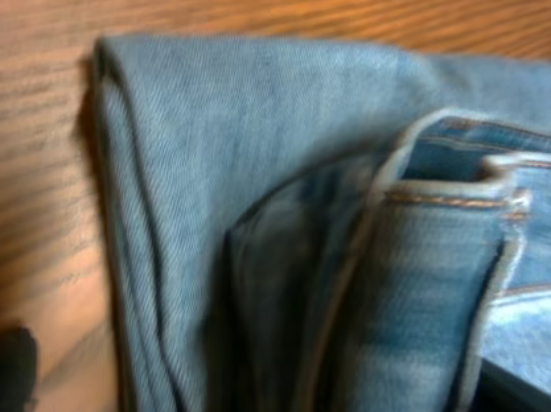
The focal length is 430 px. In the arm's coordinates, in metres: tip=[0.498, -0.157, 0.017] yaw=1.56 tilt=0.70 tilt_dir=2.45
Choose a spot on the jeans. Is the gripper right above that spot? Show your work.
Jeans: at (230, 112)
Going straight down, the gripper lands at: (199, 336)
Offset right in the picture ~ 0.005 m
Offset up in the picture ~ 0.057 m
Picture right, in the arm's axes = (cos(yaw), sin(yaw)) = (cos(1.56), sin(1.56)) = (0.011, 1.000)
Picture up, in the arm's axes = (-sin(yaw), cos(yaw)) = (-1.000, 0.011)
Move = offset right * picture right + offset up * picture up = 0.005 * (0.011, 1.000) + 0.057 * (-1.000, 0.011) = (-0.057, 0.006) m
Goal = tip + move = (0.498, -0.157) + (-0.057, 0.006) = (0.441, -0.151) m
Length of the move = sqrt((-0.057)**2 + 0.006**2) = 0.057 m
Lined up (within 0.02 m)? 0.057 >= 0.02, so no
